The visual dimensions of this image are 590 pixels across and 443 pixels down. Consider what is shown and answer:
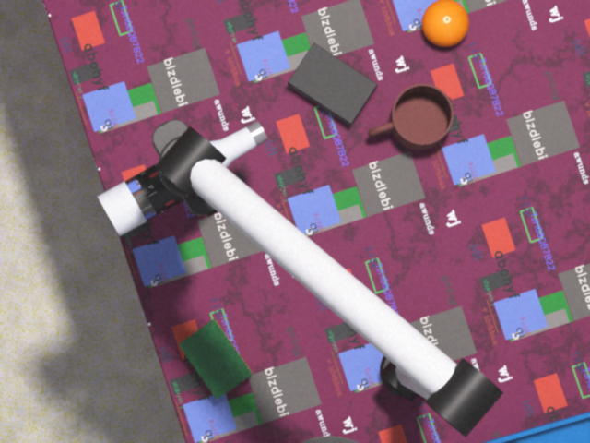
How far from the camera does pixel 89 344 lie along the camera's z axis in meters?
3.65

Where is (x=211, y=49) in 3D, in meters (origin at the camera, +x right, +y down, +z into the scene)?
(-0.119, -0.245, 2.983)

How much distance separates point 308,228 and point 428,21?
0.34 meters

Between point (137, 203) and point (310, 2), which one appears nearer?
point (137, 203)

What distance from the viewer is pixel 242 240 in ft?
9.73

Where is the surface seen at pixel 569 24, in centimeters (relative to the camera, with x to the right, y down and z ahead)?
(39.1, -28.1, 298.5)

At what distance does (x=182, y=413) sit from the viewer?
2.95 meters

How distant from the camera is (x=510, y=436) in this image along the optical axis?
9.608 ft

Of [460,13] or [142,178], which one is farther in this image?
[460,13]

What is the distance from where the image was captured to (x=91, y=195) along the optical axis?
367.0 centimetres

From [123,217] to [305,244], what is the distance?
424 millimetres

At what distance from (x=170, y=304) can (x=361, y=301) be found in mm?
700

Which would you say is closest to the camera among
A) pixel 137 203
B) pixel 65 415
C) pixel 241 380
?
pixel 137 203

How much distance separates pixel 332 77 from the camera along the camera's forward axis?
294.4cm

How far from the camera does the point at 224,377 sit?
2918 millimetres

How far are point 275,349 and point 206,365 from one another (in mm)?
106

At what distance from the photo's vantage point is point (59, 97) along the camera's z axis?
3.68 metres

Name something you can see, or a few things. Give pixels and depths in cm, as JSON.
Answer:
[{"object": "sponge", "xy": [215, 359], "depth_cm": 292.0}, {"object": "mug", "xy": [418, 117], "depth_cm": 297.4}]
